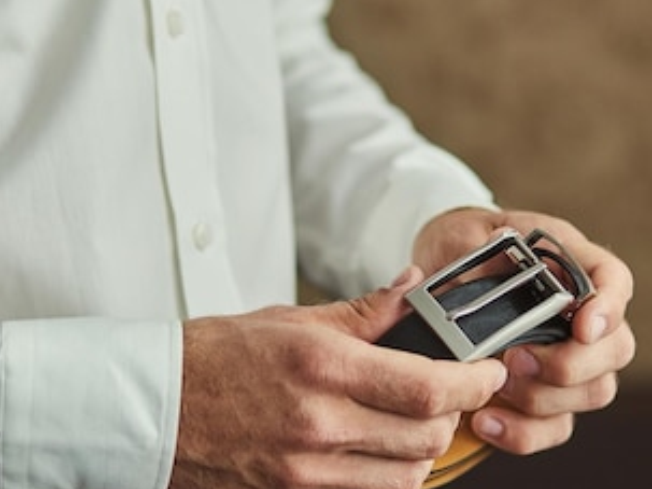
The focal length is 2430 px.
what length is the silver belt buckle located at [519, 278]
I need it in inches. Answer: About 3 inches, I think.
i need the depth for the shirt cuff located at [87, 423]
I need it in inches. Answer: About 40 inches.
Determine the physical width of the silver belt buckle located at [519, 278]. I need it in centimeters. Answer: My estimate is 4 centimeters.
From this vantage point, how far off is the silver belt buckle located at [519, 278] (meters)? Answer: Looks like 1.05 meters.
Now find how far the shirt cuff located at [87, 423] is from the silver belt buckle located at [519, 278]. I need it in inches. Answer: Just about 8 inches.
